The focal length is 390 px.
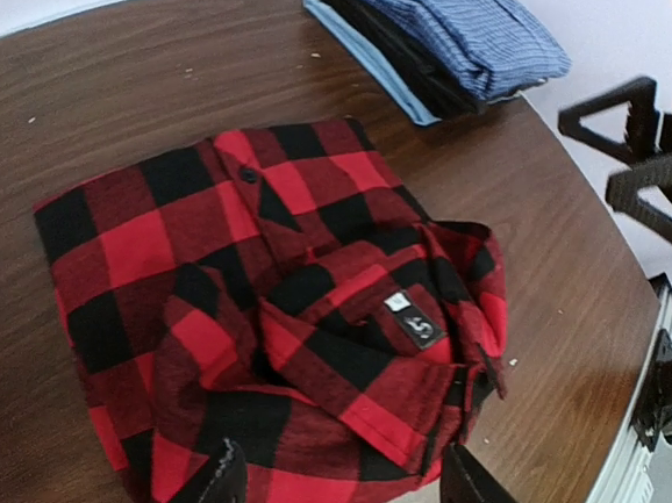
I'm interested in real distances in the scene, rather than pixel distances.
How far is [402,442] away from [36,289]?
23.0cm

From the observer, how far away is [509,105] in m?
0.497

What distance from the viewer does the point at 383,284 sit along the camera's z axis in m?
0.226

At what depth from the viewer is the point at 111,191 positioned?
213 millimetres

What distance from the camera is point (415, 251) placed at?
0.834 feet

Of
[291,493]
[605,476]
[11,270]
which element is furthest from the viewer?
[605,476]

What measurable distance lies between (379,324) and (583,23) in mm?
574

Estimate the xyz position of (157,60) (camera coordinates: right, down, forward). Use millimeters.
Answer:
(-160, -172, 299)

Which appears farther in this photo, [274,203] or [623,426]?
[623,426]

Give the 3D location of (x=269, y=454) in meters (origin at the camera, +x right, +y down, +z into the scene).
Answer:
(-0.030, 0.089, 0.154)

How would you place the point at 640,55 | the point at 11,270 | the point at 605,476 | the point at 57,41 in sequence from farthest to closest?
the point at 640,55, the point at 605,476, the point at 57,41, the point at 11,270

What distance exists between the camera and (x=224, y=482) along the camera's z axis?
76 mm

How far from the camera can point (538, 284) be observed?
366mm

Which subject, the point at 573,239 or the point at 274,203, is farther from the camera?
the point at 573,239

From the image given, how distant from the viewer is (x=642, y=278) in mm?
481

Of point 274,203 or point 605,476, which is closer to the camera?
point 274,203

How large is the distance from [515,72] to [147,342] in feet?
1.239

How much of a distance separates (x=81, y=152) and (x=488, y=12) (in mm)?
424

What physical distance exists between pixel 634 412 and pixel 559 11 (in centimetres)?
58.3

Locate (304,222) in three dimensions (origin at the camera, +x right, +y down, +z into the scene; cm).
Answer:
(-2.1, -1.9, 25.6)

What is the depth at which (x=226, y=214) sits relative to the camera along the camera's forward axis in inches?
9.24

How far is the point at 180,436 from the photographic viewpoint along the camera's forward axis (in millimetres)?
138

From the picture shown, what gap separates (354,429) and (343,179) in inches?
6.97
